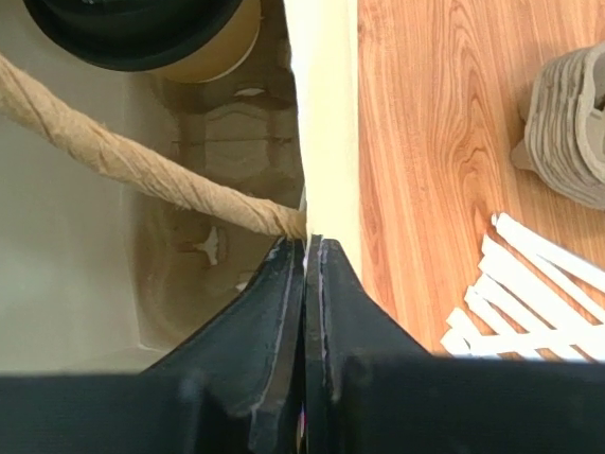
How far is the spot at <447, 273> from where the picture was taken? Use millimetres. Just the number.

498

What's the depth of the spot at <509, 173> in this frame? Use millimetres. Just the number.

530

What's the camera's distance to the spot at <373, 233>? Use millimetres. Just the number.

473

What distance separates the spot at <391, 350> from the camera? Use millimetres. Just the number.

86

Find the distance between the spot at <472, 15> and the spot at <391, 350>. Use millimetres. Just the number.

493

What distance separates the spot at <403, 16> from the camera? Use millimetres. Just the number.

498

